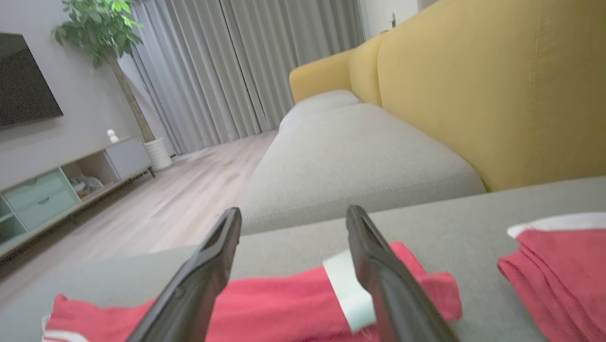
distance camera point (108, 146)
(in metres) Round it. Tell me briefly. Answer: It's 2.3 meters away.
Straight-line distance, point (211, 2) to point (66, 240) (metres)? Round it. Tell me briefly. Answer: Approximately 3.0 meters.
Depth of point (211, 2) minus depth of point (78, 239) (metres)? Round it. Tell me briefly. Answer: Around 1.5 meters deeper.
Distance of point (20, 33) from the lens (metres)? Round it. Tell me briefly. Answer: 2.0 meters from the camera.
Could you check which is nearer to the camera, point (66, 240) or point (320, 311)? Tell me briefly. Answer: Should be point (320, 311).
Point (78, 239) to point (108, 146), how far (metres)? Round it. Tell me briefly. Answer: Somewhere around 1.0 meters.
